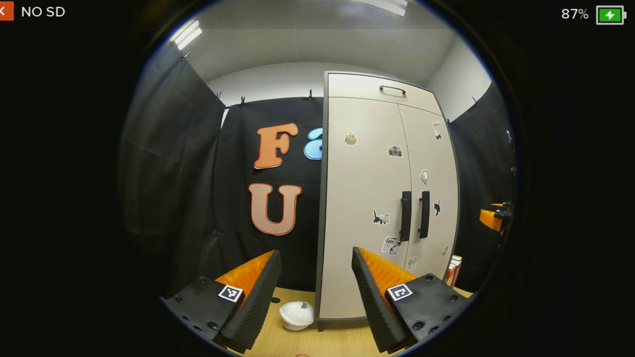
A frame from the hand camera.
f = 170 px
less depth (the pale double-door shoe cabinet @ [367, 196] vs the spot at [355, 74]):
The pale double-door shoe cabinet @ [367, 196].
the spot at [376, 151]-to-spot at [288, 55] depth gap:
121.7 cm.
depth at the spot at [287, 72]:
186.7 cm.
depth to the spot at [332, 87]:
58.7 cm.
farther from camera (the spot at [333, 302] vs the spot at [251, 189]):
The spot at [251, 189].
